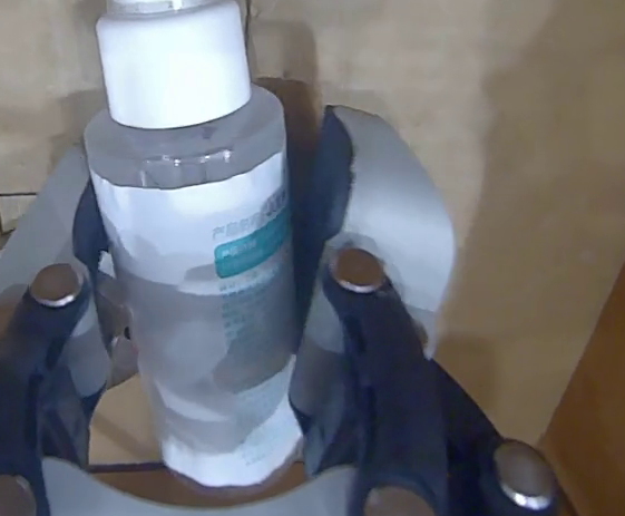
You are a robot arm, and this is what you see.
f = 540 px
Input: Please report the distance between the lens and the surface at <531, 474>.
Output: 7.7 cm.
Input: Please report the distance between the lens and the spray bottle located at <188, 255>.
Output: 9.7 cm.
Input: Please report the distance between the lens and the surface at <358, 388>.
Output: 7.8 cm.
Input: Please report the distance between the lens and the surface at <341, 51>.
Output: 11.4 cm.
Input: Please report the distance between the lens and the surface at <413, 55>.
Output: 11.8 cm.
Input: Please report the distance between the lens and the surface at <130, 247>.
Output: 9.8 cm.
